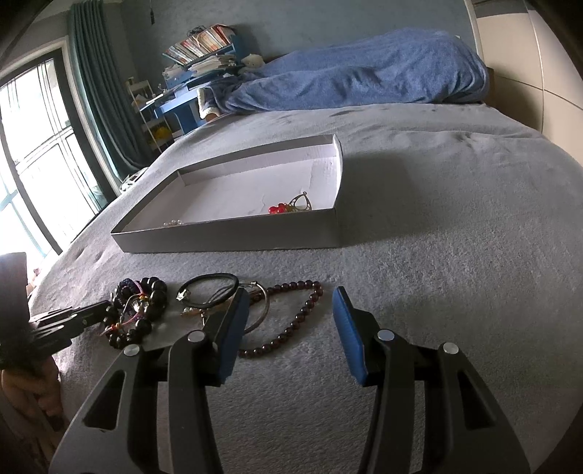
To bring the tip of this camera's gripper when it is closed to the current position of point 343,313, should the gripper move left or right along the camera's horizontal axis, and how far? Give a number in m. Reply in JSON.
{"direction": "right", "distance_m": 0.023}

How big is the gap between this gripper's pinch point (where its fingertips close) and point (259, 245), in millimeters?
73

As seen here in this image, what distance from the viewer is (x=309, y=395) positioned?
0.095m

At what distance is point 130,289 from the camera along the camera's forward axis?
7.07 inches

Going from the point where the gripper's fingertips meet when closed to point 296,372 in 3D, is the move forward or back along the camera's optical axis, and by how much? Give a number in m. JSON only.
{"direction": "back", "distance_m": 0.022}

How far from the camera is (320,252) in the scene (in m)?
0.177

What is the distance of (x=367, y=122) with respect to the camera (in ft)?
1.488

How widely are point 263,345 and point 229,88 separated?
4.123ft

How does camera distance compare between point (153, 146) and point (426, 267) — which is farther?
point (153, 146)

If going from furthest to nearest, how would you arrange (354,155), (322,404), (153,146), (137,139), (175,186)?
(153,146), (137,139), (175,186), (354,155), (322,404)

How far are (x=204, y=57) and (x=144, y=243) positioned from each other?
1.835m

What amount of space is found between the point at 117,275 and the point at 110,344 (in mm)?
120

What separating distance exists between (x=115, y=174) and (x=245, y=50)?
1.576 m

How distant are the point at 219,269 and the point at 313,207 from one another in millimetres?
110

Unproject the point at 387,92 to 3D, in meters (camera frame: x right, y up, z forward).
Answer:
(0.394, 0.588, 0.692)

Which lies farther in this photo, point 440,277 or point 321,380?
point 440,277

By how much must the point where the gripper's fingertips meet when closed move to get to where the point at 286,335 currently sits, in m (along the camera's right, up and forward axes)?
(-0.002, -0.021, -0.003)

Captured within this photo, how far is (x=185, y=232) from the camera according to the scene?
19.5 cm

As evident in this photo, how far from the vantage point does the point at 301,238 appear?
0.175m

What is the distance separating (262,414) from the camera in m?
0.091

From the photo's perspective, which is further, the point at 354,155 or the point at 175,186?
the point at 175,186

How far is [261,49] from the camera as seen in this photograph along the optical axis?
4.265ft

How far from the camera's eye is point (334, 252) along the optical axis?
0.172 metres

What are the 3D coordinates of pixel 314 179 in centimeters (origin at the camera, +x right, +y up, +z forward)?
(3.1, 7.3, 26.8)

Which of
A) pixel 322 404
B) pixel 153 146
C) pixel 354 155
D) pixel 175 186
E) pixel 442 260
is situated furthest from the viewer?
pixel 153 146

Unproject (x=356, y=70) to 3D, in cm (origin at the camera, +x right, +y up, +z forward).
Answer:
(28.9, 72.3, 73.1)

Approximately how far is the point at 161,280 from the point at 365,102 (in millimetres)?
929
